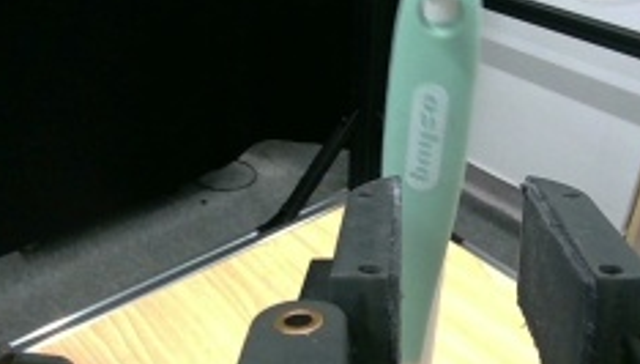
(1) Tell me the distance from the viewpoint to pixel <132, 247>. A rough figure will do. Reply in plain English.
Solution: About 1.7 meters from the camera.
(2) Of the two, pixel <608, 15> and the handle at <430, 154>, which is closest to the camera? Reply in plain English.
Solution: Going with the handle at <430, 154>.
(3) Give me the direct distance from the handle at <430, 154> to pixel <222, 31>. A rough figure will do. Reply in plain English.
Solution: ~1.6 meters
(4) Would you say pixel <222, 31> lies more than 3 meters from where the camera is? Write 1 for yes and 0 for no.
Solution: 0
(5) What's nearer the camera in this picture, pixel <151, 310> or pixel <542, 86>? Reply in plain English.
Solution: The closer one is pixel <151, 310>.
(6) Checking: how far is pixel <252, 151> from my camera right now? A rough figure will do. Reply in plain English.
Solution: About 2.1 meters from the camera.
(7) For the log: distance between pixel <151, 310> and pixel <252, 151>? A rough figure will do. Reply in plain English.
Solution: Around 1.5 meters, point to point.
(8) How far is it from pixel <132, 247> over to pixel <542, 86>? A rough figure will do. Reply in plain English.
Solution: 1.2 meters
